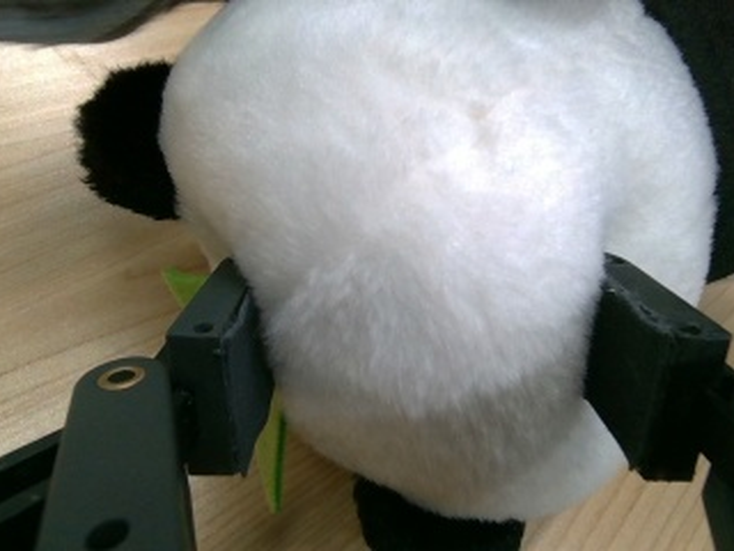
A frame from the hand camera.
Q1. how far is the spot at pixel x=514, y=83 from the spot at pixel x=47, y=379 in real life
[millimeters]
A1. 133 millimeters

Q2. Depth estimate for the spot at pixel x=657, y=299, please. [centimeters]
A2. 7.7 centimeters

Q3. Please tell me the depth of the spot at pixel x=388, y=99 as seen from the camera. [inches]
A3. 3.6 inches

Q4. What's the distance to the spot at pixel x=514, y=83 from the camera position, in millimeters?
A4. 94 millimeters

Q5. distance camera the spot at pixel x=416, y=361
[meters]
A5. 0.090 meters

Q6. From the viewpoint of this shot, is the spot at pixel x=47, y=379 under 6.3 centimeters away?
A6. no

